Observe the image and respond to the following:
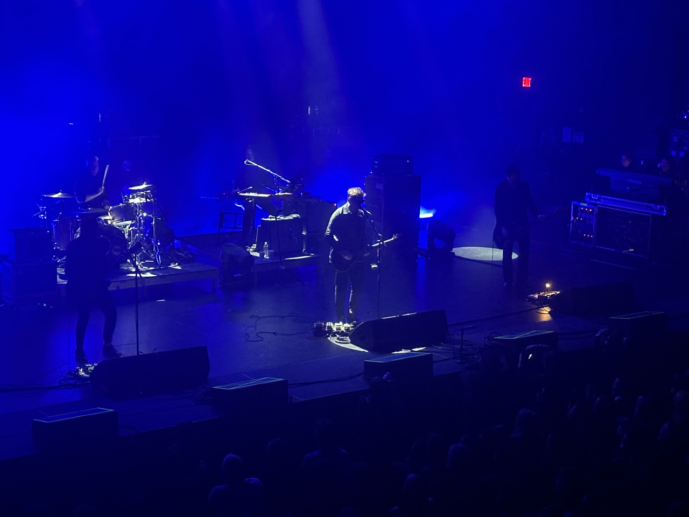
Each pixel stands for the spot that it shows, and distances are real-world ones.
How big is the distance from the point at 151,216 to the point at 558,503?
7.80 meters

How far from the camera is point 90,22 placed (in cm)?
1318

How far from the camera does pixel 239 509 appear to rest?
4.67 meters

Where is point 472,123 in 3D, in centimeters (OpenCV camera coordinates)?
(283, -298, 1888)

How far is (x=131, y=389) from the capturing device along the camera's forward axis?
691cm

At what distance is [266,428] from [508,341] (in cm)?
261

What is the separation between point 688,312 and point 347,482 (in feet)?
21.0

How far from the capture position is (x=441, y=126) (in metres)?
18.6

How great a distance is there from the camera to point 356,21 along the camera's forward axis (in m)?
15.9

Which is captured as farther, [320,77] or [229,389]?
[320,77]

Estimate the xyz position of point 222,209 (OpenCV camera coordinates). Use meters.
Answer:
(-2.11, -0.84, 14.78)

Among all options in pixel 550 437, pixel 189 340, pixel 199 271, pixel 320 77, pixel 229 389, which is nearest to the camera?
pixel 550 437

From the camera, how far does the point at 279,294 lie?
11.1 meters

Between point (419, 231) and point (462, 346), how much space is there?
8190mm

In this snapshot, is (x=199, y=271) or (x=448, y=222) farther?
(x=448, y=222)

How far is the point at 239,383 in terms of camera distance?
673cm

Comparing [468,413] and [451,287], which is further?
[451,287]

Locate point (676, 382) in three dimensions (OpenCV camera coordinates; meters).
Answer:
(2.57, 0.95, 6.59)

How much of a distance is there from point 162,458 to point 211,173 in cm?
1021

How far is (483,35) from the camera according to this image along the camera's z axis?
17.9m

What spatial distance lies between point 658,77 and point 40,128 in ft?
39.2

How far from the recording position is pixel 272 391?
6430 mm

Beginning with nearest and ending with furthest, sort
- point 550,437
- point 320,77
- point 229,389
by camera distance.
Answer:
point 550,437 < point 229,389 < point 320,77
